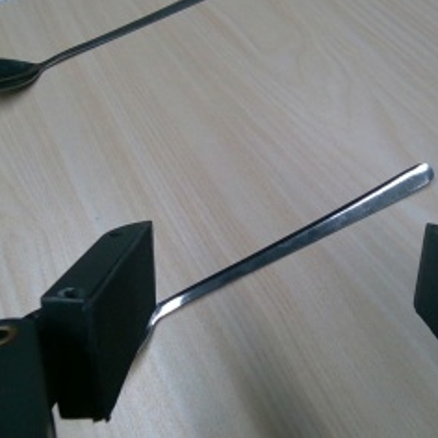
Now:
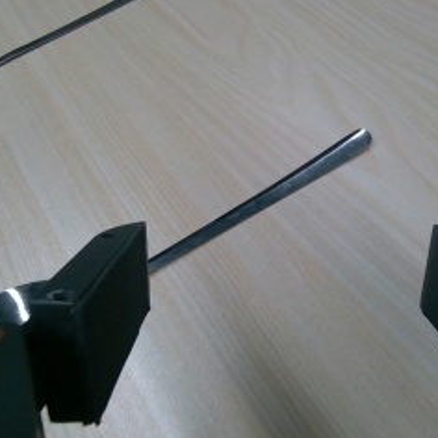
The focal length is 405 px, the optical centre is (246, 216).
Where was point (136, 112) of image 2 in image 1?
[188, 125]
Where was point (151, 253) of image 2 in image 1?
[199, 277]
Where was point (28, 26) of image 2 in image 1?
[82, 27]
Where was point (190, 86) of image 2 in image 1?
[244, 102]
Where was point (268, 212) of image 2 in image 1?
[321, 244]
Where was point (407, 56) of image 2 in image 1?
out of view
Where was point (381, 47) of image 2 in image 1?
out of view
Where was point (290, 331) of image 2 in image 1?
[340, 374]
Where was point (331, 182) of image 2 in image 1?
[388, 218]
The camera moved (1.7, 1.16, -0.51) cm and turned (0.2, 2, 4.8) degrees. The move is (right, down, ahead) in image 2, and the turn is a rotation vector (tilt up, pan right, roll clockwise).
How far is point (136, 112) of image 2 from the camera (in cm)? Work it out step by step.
In image 1: (188, 125)
Lens distortion: small
Without the rotation = (188, 125) rotated by (-0.2, -2, -4.8) degrees = (166, 132)
Shift in x = 166 - 136 = 30 px
Pixels from centre = 166 - 246 = -80 px
Depth = (focal length * move right - pixels from centre * move ahead) / shift = (405 * 1.7 - (-80) * (-0.51)) / 30 = (688.5 - 40.8) / 30 = 647.7 / 30 = 21.6 cm
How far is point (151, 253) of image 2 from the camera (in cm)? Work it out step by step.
In image 1: (199, 277)
Lens distortion: small
Without the rotation = (199, 277) rotated by (-0.2, -2, -4.8) degrees = (190, 283)
Shift in x = 190 - 151 = 39 px
Pixels from centre = 190 - 246 = -56 px
Depth = (focal length * move right - pixels from centre * move ahead) / shift = (405 * 1.7 - (-56) * (-0.51)) / 39 = (688.5 - 28.56) / 39 = 659.94 / 39 = 16.9 cm
